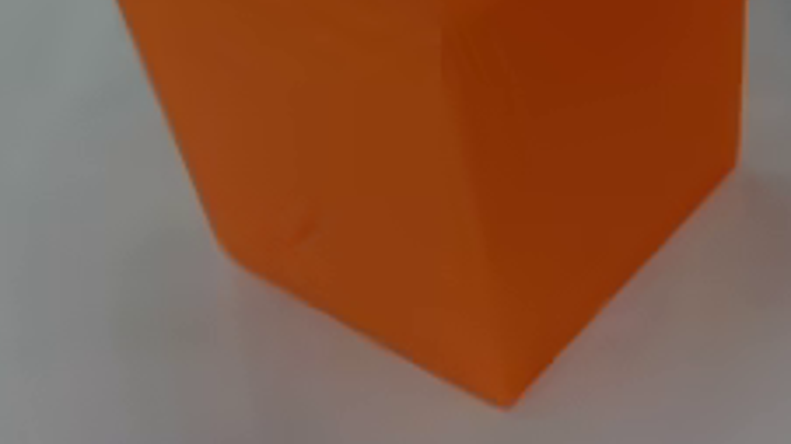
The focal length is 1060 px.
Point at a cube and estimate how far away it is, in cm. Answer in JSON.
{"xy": [453, 106], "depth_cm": 20.1}
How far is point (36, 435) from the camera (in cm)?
27.6
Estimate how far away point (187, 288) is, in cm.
30.3
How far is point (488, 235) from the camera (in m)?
0.22
